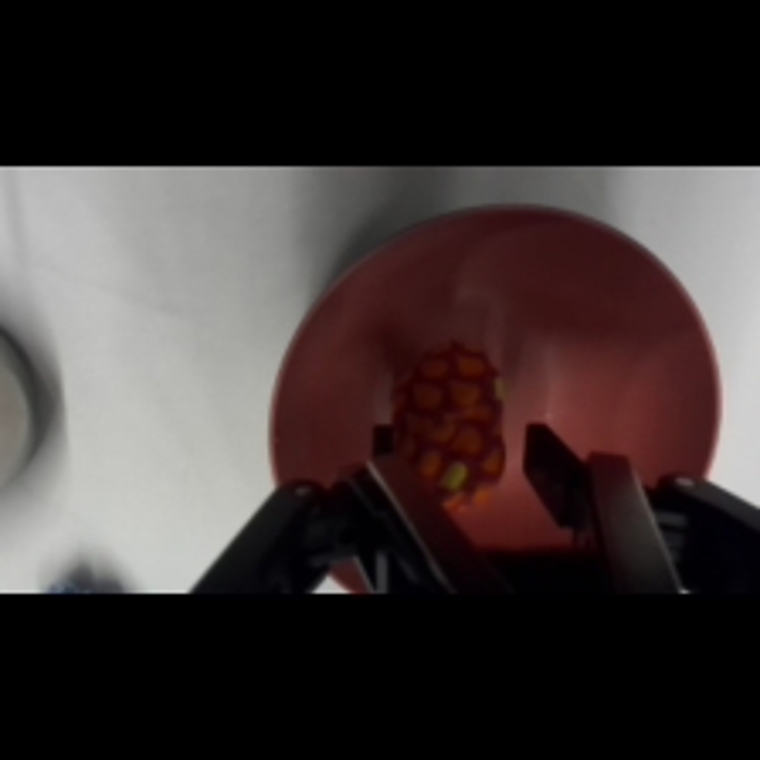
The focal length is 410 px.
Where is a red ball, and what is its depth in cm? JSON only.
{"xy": [452, 425], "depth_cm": 12.8}
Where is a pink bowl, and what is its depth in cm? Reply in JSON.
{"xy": [646, 340], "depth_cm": 17.6}
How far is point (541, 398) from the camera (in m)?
0.215
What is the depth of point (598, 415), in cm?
20.6
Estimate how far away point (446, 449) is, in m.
0.127
